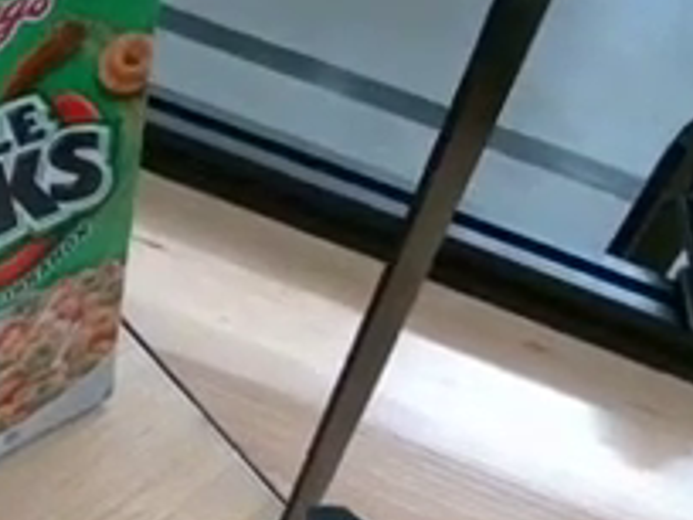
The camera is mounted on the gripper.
The camera depth at the point at column 249, row 178 is 35.6 centimeters.
From where the picture was taken, the point at column 178, row 246 is about 34.2 centimeters away.
The camera is separated from the point at column 321, row 395 by 31.5 centimeters.
The point at column 606, row 480 sits 32.0 centimeters from the camera.
Taking depth into account, the point at column 157, row 113 and the point at column 606, row 480 are 17.4 centimeters apart.
Between the point at column 351, row 229 and the point at column 56, row 419, the greater distance from the camera belongs to the point at column 351, row 229.
The vector from the point at column 321, row 395 to the point at column 351, row 229 has a length of 6.5 centimeters.
